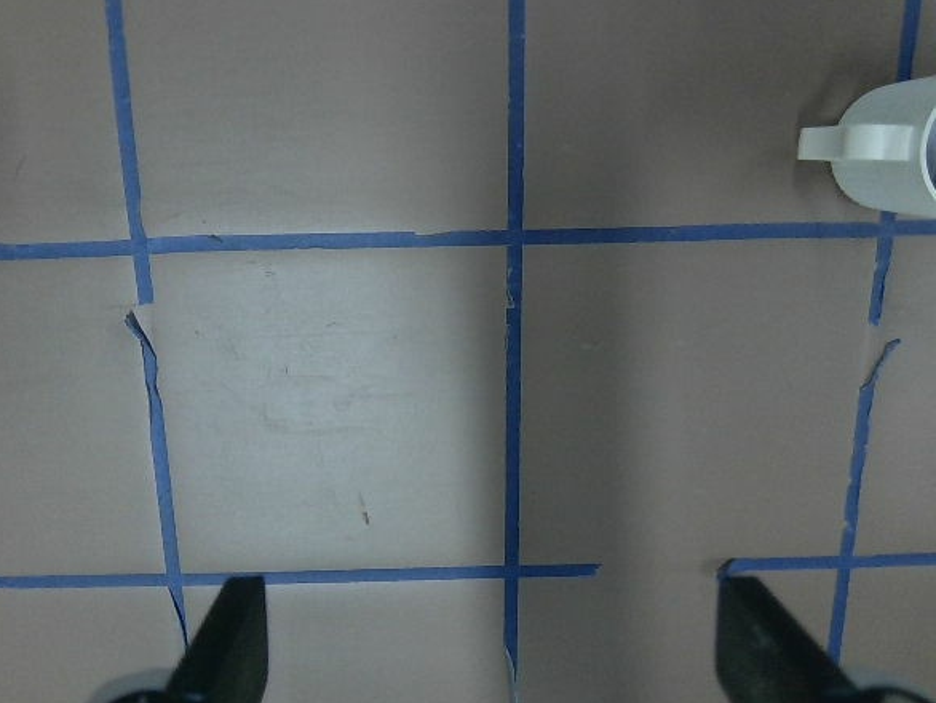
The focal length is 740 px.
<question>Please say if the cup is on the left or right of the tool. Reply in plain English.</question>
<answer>The answer is right.</answer>
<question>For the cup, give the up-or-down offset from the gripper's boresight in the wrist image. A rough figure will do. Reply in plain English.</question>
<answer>Nudge it 12 centimetres up.</answer>
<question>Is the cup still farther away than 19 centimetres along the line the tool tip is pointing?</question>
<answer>Yes</answer>
